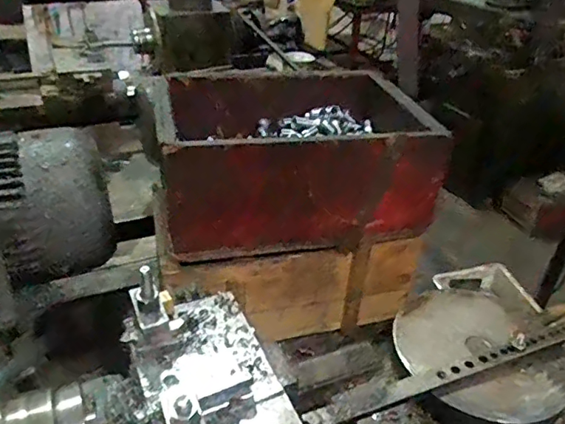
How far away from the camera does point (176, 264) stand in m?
0.636

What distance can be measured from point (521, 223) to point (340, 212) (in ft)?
7.218

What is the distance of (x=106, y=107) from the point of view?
1.202 metres

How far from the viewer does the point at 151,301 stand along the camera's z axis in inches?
18.31

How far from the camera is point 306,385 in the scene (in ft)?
1.845

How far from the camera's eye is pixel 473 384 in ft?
1.705

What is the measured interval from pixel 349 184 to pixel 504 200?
2.142 m

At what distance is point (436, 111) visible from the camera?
280.0cm

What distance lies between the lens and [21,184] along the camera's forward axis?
23.50 inches

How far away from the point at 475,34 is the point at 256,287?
1978mm

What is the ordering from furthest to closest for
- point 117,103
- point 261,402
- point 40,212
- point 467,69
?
point 467,69
point 117,103
point 40,212
point 261,402

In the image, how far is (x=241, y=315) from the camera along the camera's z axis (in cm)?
52.2

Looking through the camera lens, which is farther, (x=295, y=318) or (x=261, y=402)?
(x=295, y=318)

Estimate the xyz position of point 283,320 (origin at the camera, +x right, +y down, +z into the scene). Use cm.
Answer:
(0.1, 15.5, 73.4)

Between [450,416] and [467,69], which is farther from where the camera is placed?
[467,69]

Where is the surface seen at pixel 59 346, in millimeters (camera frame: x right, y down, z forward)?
(-423, 256, 981)

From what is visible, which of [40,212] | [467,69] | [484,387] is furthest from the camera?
[467,69]

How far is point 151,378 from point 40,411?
0.362 feet

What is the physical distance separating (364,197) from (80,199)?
0.347 m

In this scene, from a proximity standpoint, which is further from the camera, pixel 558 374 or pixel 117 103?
pixel 117 103

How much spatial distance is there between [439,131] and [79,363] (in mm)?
794

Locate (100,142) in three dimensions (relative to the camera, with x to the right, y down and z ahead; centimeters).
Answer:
(-43.4, -16.4, 122.9)

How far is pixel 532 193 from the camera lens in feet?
7.973
